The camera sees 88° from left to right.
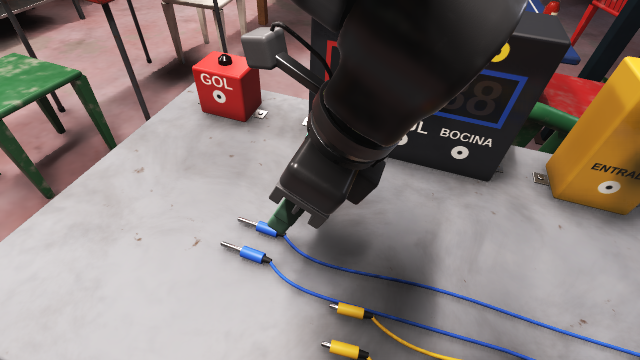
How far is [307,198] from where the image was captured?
0.783 ft

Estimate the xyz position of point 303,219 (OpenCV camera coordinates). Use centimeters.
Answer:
(-2.2, 5.3, 44.5)

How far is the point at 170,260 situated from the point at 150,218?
7.6 cm

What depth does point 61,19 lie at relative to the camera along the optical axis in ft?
9.36

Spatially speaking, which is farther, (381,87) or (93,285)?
(93,285)

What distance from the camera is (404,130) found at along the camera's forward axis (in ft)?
0.67

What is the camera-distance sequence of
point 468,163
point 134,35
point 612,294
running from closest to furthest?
point 612,294, point 468,163, point 134,35

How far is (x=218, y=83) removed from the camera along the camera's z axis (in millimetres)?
544

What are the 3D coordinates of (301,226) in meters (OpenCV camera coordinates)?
(-0.024, 0.062, 0.436)

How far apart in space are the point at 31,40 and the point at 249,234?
3.23 meters

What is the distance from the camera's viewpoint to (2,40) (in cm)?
252.5

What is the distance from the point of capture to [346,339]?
33.9cm

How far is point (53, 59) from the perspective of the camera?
2.36 metres

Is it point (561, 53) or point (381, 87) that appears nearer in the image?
point (381, 87)

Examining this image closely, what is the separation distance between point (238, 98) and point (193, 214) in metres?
0.22

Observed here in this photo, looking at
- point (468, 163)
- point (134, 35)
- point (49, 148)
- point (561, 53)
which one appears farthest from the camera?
point (134, 35)

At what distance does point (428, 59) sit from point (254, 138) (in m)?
0.43

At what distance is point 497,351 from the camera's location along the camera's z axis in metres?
0.34

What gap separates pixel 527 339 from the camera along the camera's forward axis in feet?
1.14

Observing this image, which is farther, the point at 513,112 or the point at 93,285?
the point at 513,112

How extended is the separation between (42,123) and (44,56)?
35.37 inches

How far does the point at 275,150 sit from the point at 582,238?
1.498ft

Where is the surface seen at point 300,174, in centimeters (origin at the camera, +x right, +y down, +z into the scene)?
(-1.3, -0.4, 22.6)
